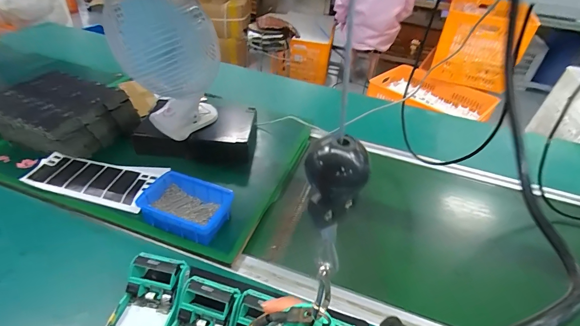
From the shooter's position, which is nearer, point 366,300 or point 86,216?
point 366,300

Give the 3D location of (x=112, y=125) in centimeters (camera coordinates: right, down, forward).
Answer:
(-39.0, -8.4, 70.9)

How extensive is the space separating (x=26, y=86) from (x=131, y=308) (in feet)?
2.053

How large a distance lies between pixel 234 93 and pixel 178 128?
22.30 inches

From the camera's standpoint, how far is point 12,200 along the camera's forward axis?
0.629m

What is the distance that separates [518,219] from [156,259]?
0.730m

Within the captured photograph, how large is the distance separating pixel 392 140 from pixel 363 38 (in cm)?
163.3

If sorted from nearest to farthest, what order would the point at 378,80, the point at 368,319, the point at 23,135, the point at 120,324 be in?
the point at 120,324, the point at 368,319, the point at 23,135, the point at 378,80

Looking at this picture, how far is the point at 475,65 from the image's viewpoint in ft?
6.979

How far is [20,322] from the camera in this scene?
50.3cm

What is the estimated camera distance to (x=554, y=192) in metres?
0.762

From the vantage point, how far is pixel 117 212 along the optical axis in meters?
0.590

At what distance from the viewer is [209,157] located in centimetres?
71.9

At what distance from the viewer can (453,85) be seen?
2210 millimetres

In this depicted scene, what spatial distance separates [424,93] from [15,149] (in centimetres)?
211.4

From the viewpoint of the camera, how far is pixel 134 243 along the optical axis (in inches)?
21.88

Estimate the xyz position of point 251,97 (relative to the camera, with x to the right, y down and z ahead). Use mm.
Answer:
(-152, -261, 1271)

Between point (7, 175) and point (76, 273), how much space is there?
0.275 meters

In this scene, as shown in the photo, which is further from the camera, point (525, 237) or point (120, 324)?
point (525, 237)

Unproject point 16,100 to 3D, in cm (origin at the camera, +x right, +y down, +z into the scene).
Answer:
(-60.5, -13.8, 71.2)

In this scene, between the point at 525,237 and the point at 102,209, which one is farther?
the point at 525,237

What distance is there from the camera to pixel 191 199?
2.007ft

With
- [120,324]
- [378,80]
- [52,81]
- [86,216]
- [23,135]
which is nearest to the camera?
[120,324]
